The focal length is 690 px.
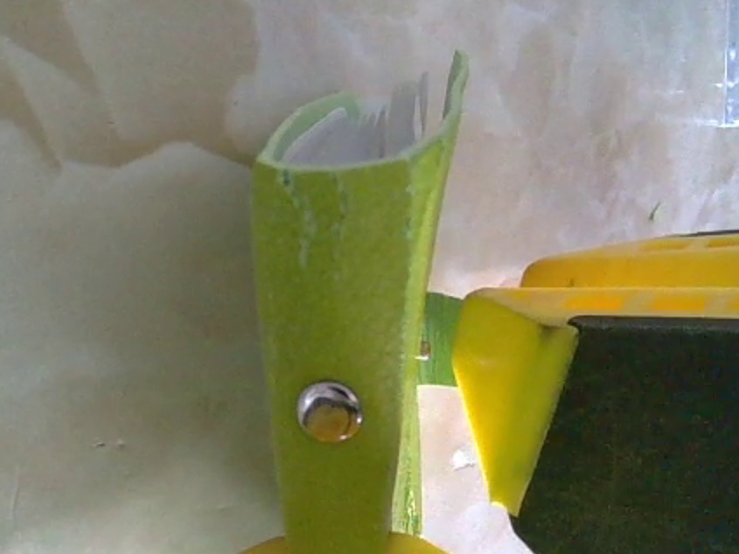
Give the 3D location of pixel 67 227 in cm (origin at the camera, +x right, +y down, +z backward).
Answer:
(-3.9, -0.6, -8.8)

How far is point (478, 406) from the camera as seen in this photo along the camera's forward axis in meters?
0.12

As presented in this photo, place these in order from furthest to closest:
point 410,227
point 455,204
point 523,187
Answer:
1. point 523,187
2. point 455,204
3. point 410,227

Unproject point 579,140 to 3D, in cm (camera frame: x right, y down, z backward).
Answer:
(5.8, -3.8, -19.8)

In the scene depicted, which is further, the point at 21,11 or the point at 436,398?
the point at 436,398

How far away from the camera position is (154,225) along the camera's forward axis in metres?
0.10

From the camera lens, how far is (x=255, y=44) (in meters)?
0.11

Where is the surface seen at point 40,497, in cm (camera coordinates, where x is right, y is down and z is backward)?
(-4.6, 3.1, -9.1)

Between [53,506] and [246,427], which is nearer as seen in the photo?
[53,506]

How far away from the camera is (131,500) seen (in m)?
0.10

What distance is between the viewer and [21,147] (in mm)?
82

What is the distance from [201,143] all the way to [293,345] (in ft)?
0.16

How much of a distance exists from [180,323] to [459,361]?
52 millimetres

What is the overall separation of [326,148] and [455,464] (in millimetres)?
100

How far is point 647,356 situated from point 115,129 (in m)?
0.08

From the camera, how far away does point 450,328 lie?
131 mm

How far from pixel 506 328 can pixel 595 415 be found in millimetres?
21

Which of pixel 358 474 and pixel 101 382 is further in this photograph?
pixel 101 382

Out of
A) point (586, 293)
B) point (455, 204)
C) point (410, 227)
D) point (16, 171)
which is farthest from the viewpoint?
point (455, 204)

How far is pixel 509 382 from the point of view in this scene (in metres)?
0.11

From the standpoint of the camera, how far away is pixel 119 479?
100 millimetres

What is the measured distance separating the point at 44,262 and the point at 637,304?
8.4 centimetres

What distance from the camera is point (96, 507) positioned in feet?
0.32
